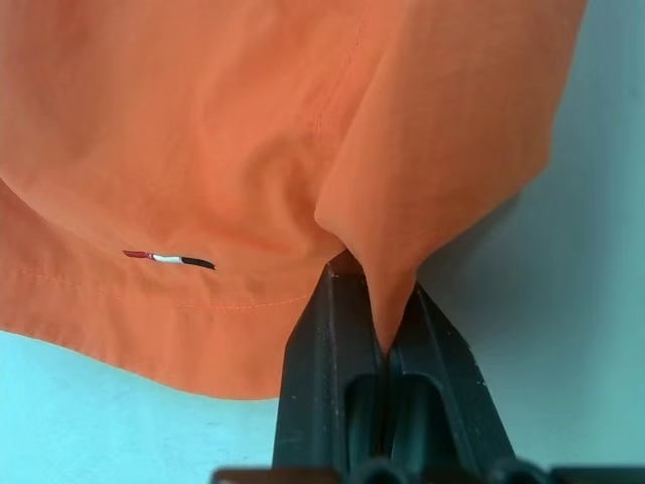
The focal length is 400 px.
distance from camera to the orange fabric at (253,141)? roughly 93 millimeters
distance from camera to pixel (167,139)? roughly 108 millimeters
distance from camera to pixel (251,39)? roughly 92 millimeters
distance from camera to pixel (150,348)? roughly 128 millimeters
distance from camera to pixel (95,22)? roughly 117 millimeters
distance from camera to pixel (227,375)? roughly 113 millimeters
